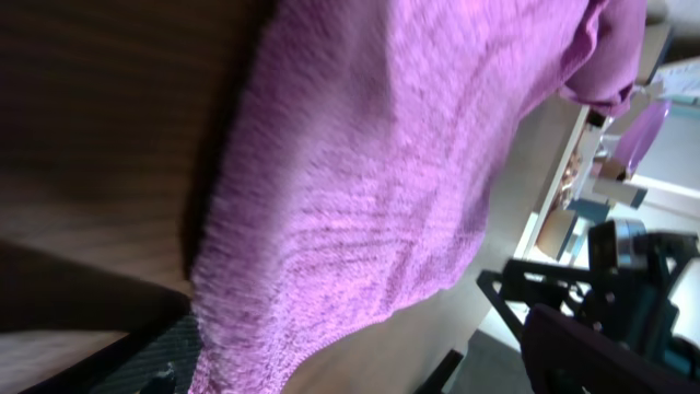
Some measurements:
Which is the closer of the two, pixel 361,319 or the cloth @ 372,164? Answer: The cloth @ 372,164 sits closer.
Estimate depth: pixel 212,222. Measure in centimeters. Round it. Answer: Around 9 centimeters.
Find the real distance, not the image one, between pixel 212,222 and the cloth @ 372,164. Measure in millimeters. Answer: They're about 71 millimeters apart.
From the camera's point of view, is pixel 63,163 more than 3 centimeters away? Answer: Yes
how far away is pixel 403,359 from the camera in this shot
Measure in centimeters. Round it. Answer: Estimated at 32 centimeters.
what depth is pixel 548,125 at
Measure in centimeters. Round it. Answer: About 53 centimeters from the camera.
